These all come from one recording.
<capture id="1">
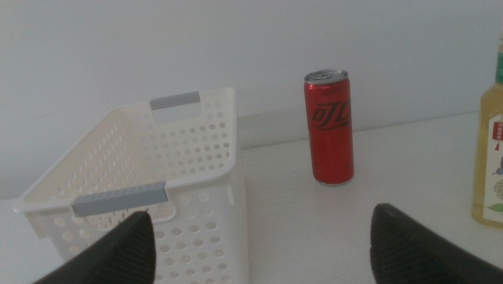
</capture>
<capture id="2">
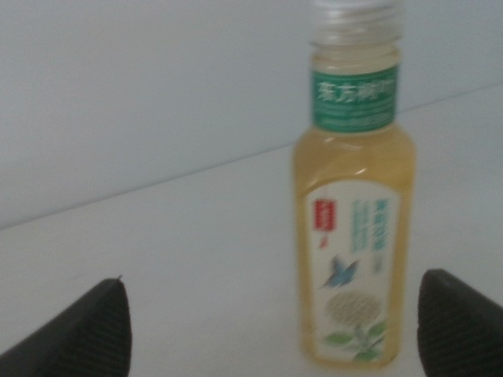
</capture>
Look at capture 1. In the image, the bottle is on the right.
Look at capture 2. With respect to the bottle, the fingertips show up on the left side of the frame.
